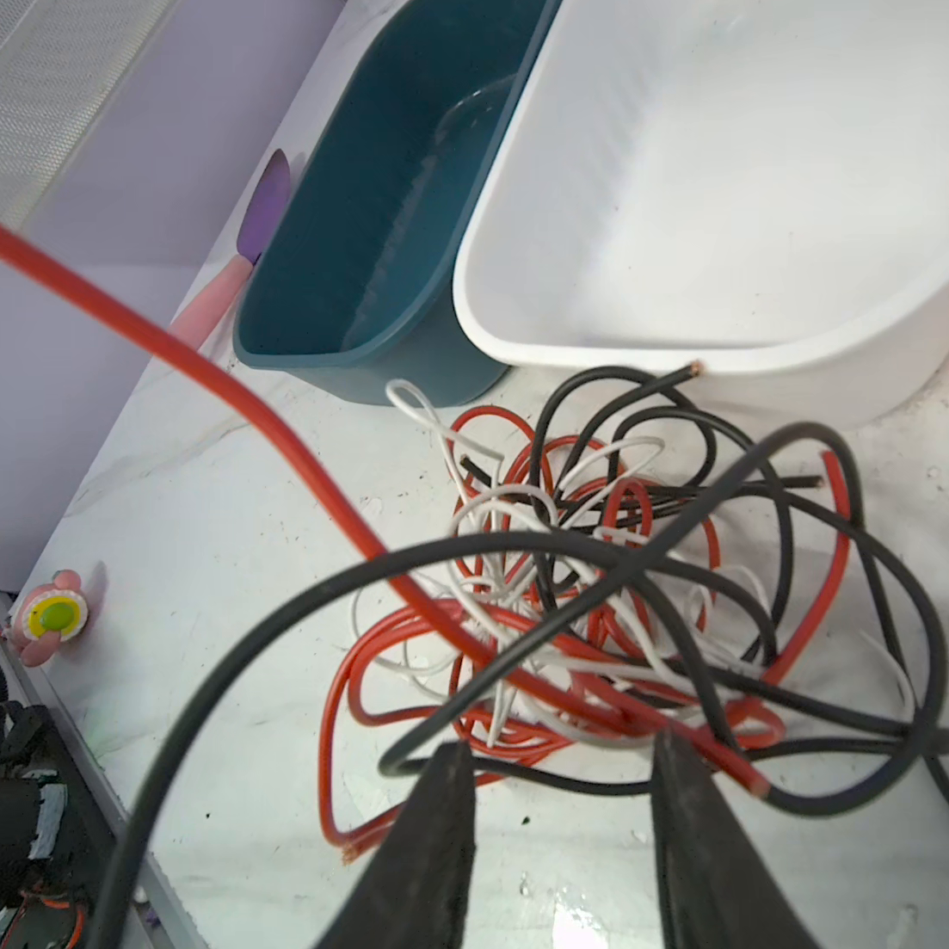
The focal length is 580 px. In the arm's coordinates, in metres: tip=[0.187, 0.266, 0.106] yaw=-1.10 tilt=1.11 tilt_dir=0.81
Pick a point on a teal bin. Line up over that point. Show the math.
Teal bin: at (345, 310)
Going straight down, the gripper lands at: (735, 779)
Error right in the image ~ -0.190 m
Error up in the image ~ 0.235 m
Image right, in the arm's axes = (cos(yaw), sin(yaw)) = (cos(-1.10), sin(-1.10)) = (0.454, -0.891)
Image up, in the arm's axes = (-sin(yaw), cos(yaw)) = (0.891, 0.454)
Move = error right * image right + error up * image up = -0.190 * (0.454, -0.891) + 0.235 * (0.891, 0.454) = (0.123, 0.276) m
Target = tip + move = (0.187, 0.266) + (0.123, 0.276) = (0.310, 0.542) m
Length of the move = sqrt(0.123**2 + 0.276**2) = 0.302 m
Lined up before moving (within 0.02 m)? 0.302 >= 0.02, so no
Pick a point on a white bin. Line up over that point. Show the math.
White bin: at (747, 195)
Going straight down, the gripper lands at: (735, 779)
Error right in the image ~ 0.040 m
Error up in the image ~ 0.192 m
Image right, in the arm's axes = (cos(yaw), sin(yaw)) = (cos(-1.10), sin(-1.10)) = (0.454, -0.891)
Image up, in the arm's axes = (-sin(yaw), cos(yaw)) = (0.891, 0.454)
Move = error right * image right + error up * image up = 0.040 * (0.454, -0.891) + 0.192 * (0.891, 0.454) = (0.189, 0.052) m
Target = tip + move = (0.187, 0.266) + (0.189, 0.052) = (0.376, 0.318) m
Length of the move = sqrt(0.189**2 + 0.052**2) = 0.196 m
Lined up before moving (within 0.02 m)? 0.196 >= 0.02, so no
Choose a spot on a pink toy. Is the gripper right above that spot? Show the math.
Pink toy: at (52, 614)
Going straight down, the gripper lands at: (735, 779)
Error right in the image ~ -0.426 m
Error up in the image ~ 0.097 m
Image right, in the arm's axes = (cos(yaw), sin(yaw)) = (cos(-1.10), sin(-1.10)) = (0.454, -0.891)
Image up, in the arm's axes = (-sin(yaw), cos(yaw)) = (0.891, 0.454)
Move = error right * image right + error up * image up = -0.426 * (0.454, -0.891) + 0.097 * (0.891, 0.454) = (-0.107, 0.424) m
Target = tip + move = (0.187, 0.266) + (-0.107, 0.424) = (0.080, 0.690) m
Length of the move = sqrt((-0.107)**2 + 0.424**2) = 0.437 m
Lined up (within 0.02 m)? 0.437 >= 0.02, so no
